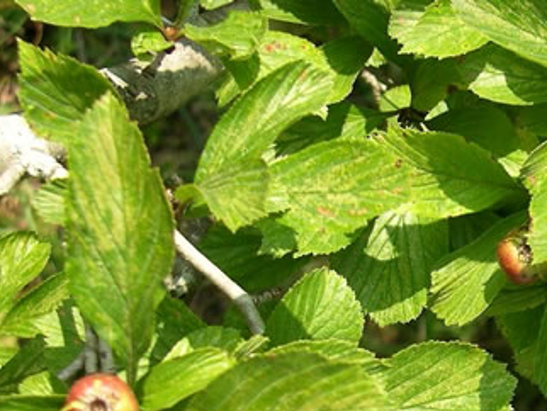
### How long is the green leaf @ (118,231) at its longest point?
5.2 cm

### Edge to edge, how wide is the green leaf @ (118,231)?
1.9 cm

